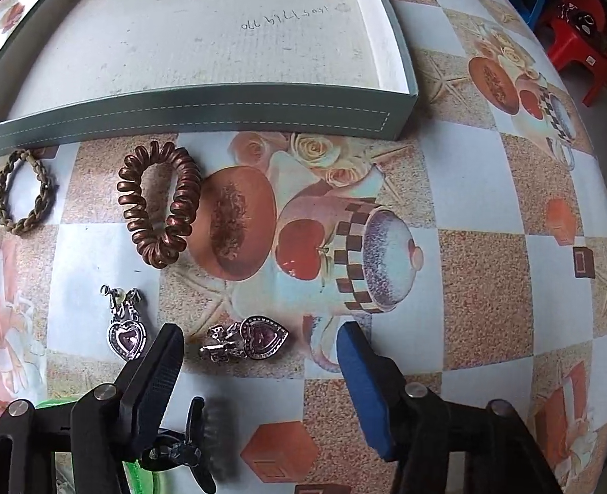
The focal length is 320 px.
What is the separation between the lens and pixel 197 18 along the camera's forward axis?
165 mm

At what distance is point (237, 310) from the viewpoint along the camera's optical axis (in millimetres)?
126

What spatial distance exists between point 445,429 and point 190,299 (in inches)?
4.24

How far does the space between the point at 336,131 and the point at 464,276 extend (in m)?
0.09

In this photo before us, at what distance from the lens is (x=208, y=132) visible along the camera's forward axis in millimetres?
146

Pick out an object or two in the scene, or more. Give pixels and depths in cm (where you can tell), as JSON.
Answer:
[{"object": "empty green tray", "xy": [186, 117], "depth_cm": 13.2}, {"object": "purple heart brooch", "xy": [252, 339], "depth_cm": 11.9}, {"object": "brown coil tie", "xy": [160, 204]}, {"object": "braided bracelet", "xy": [25, 191]}]

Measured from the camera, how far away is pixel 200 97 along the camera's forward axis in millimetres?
118

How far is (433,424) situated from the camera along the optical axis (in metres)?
0.07

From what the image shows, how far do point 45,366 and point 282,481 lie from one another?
0.13 metres

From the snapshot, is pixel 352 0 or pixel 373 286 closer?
pixel 373 286

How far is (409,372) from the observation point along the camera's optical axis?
125 millimetres

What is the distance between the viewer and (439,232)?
142 millimetres

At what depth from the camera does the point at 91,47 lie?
158 mm

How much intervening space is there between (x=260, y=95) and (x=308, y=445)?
0.15 m

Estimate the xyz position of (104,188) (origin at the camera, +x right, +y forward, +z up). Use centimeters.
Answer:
(-10.1, 13.5, 3.1)

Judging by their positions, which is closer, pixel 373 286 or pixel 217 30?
pixel 373 286

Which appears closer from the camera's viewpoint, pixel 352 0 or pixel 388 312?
pixel 388 312

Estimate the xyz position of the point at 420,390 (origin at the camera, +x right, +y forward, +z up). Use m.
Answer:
(0.034, 0.078, -0.040)
